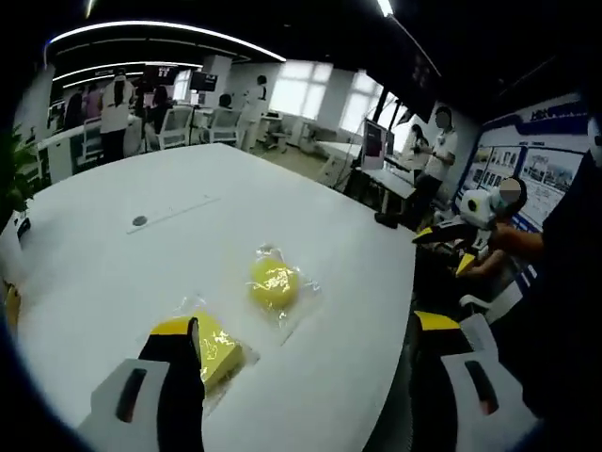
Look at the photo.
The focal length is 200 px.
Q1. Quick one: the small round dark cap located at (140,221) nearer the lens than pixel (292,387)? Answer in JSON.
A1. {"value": false}

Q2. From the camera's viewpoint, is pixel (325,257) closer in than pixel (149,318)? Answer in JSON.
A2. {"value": false}

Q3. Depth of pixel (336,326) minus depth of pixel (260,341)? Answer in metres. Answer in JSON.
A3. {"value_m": 0.055}

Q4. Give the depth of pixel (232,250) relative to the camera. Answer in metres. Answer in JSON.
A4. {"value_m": 0.384}

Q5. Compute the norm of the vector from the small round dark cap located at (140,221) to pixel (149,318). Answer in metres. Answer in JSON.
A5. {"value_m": 0.261}

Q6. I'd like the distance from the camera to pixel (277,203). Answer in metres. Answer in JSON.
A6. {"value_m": 0.597}

